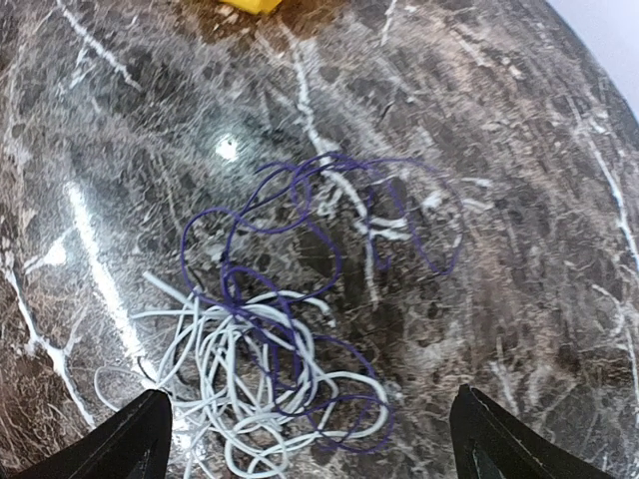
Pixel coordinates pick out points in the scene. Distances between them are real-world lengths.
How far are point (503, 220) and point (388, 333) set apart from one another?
11.3 cm

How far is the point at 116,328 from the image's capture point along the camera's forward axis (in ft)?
0.592

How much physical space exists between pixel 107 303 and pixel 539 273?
289mm

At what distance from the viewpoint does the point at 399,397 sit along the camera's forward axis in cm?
18.4

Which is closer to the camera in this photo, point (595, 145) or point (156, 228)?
point (156, 228)

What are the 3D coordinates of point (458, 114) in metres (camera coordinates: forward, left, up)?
(0.225, -0.110, 0.093)

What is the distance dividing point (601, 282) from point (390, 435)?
208mm

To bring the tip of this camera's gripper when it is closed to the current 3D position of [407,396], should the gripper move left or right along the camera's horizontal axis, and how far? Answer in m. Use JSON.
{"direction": "right", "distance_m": 0.058}

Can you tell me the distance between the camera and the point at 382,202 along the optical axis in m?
0.207

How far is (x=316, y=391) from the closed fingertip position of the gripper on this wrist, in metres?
0.093

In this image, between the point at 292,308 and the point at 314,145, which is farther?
the point at 314,145

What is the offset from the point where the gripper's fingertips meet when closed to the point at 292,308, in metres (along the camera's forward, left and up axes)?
(0.097, 0.011, 0.013)

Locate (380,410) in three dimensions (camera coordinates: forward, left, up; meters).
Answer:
(0.182, -0.042, -0.100)

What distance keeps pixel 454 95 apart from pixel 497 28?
0.396 ft

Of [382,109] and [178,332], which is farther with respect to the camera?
[382,109]

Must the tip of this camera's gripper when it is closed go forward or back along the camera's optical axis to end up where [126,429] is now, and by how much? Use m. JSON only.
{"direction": "back", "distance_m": 0.026}

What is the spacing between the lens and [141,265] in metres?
0.189

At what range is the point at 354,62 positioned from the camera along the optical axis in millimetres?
228

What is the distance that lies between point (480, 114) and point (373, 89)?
86 millimetres

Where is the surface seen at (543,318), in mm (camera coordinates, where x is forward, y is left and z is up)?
(199, -165, -55)

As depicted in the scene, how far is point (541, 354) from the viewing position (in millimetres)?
193

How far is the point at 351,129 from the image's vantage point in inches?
8.50

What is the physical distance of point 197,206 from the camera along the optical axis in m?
0.199

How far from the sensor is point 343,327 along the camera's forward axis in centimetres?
19.0

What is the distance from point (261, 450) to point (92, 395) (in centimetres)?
11.1
